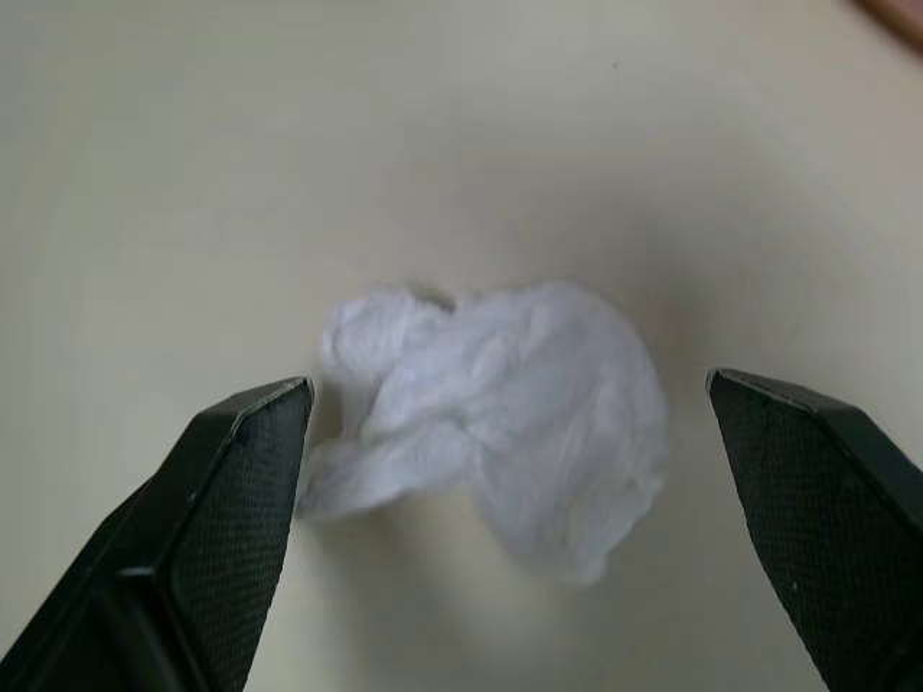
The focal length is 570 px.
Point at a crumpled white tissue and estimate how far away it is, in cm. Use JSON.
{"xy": [498, 410], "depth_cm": 10.6}
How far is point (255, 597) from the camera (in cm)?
7.4
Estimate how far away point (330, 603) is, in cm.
10.6
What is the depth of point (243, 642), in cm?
6.9
